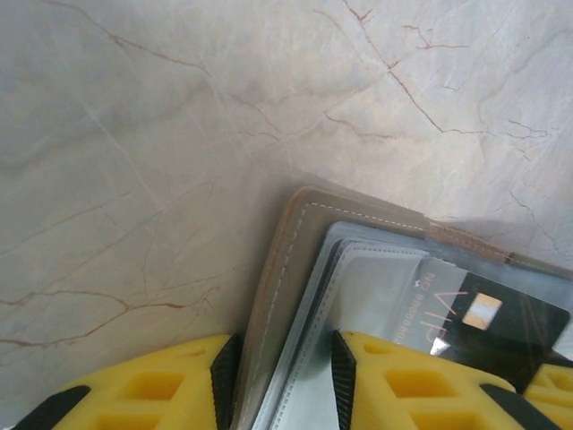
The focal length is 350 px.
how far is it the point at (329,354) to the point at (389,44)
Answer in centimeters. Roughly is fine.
Just about 8 cm.
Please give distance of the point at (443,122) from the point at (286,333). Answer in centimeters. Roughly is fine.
Straight line: 8 cm.
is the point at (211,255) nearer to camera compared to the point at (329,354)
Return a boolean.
True
